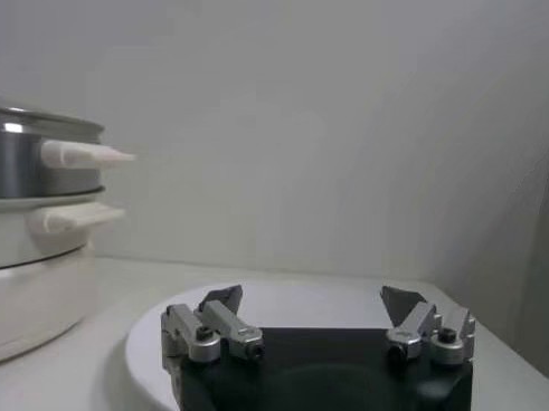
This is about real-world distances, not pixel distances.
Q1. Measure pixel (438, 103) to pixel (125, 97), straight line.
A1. 550 millimetres.

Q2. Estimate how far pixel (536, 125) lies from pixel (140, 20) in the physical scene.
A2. 720 millimetres.

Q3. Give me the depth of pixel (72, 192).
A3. 362 millimetres.

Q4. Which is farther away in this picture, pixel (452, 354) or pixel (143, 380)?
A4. Pixel (143, 380).

